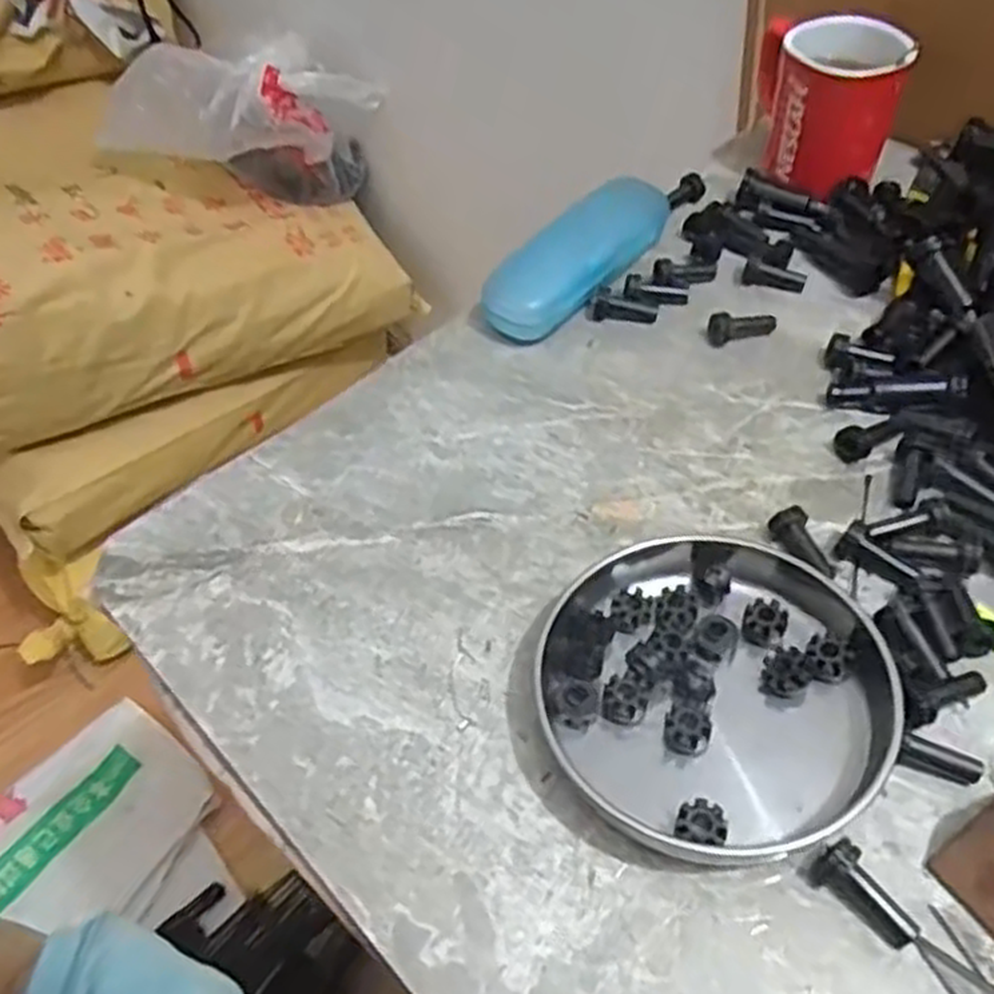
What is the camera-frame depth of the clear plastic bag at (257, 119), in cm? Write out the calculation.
Edge pixels: (110, 92), (366, 163)
True size parallel to the image plane ≈ 32.1 cm
Apparent size = √((366 − 110)² + (163 − 92)²) = 266 px
Focal length ≈ 900 px
Distance = focal length × true size / apparent size = 900 × 32.1 / 266 = 108.6 cm
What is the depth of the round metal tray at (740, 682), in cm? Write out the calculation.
Edge pixels: (533, 695), (903, 695)
True size parallel to the image plane ≈ 15.5 cm
Apparent size = 903 − 533 = 370 px
Distance = focal length × true size / apparent size = 900 × 15.5 / 370 = 37.7 cm
